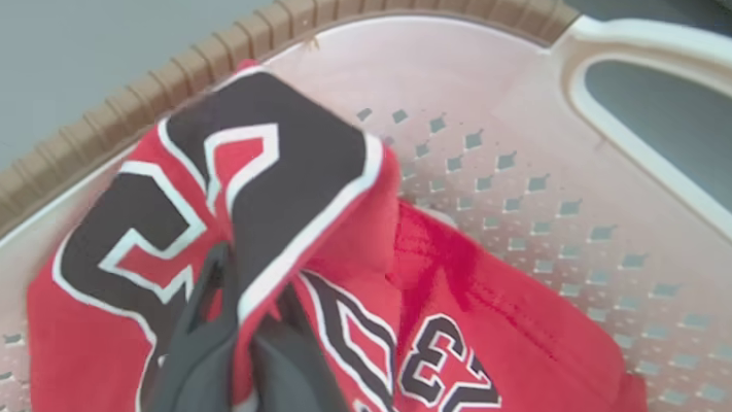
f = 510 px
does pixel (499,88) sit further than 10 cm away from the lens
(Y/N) Y
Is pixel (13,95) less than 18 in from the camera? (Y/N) Y
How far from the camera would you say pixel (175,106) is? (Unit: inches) 4.5 in or so.
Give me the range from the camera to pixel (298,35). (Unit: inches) It's about 5.2 in away.
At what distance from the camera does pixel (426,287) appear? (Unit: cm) About 18.4 cm.
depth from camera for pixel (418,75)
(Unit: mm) Maybe 162 mm.
